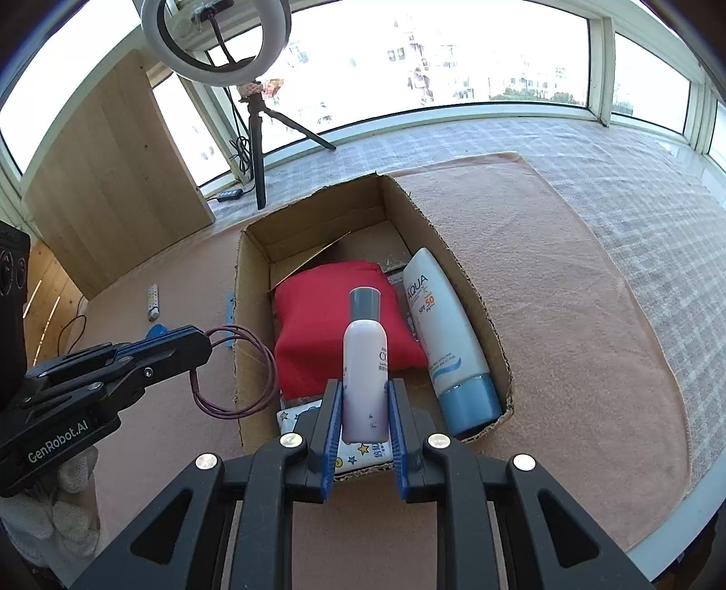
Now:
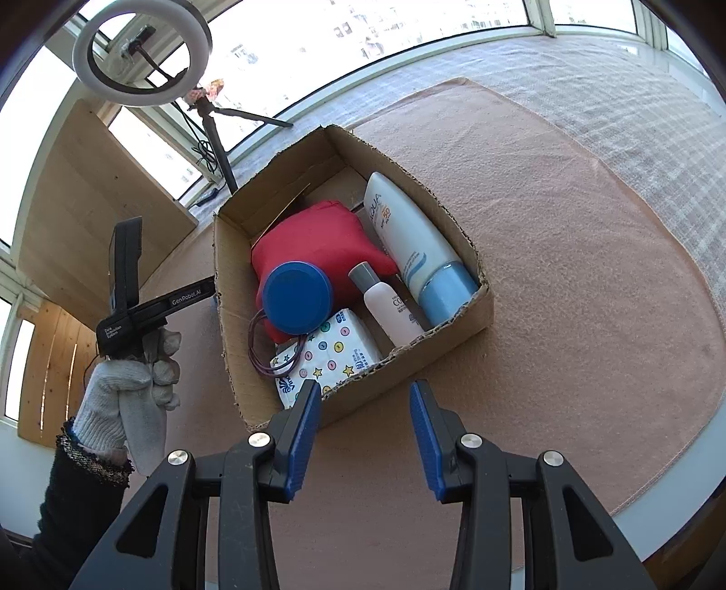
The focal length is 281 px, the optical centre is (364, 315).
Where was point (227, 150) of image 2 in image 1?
[264, 154]
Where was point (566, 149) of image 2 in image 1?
[598, 263]
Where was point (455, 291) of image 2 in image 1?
[479, 403]
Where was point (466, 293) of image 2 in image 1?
[489, 409]
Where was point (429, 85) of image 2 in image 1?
[483, 152]
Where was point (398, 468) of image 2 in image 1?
[382, 533]
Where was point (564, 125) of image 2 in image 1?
[601, 234]
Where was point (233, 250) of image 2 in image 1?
[254, 276]
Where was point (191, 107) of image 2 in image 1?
[243, 99]
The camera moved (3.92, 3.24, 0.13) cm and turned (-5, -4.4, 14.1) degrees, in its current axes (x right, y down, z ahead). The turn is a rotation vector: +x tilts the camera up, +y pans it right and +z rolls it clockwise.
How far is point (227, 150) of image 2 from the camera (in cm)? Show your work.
Match in image 1: (264, 154)
Lens distortion: too large to triangulate
Depth by eye ≈ 49.4 cm
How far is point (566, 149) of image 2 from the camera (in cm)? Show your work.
Match in image 1: (598, 263)
Lens distortion: too large to triangulate
Depth by eye ≈ 19.2 cm
